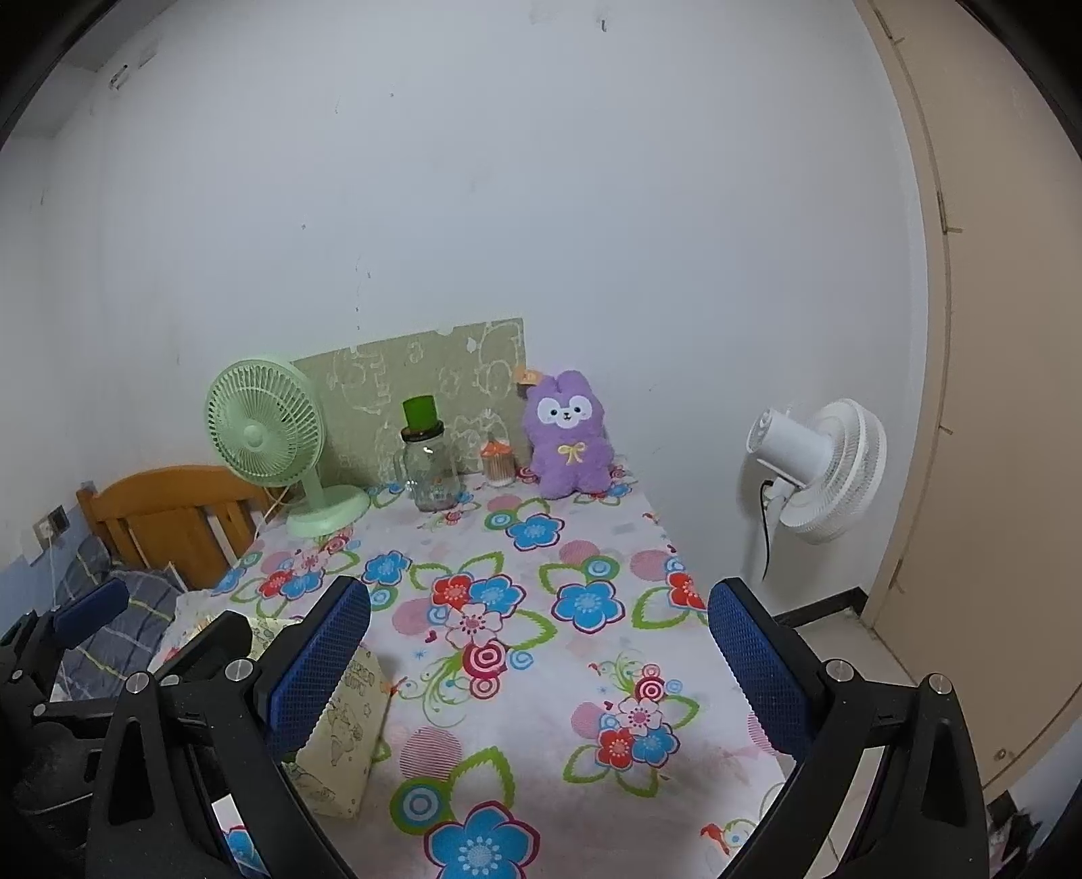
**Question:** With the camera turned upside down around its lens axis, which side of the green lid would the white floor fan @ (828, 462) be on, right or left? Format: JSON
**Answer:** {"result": "left"}

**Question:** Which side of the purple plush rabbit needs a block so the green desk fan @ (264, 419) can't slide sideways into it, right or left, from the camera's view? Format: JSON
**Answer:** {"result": "left"}

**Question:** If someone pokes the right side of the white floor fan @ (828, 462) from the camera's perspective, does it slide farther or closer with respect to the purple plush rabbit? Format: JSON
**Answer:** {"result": "closer"}

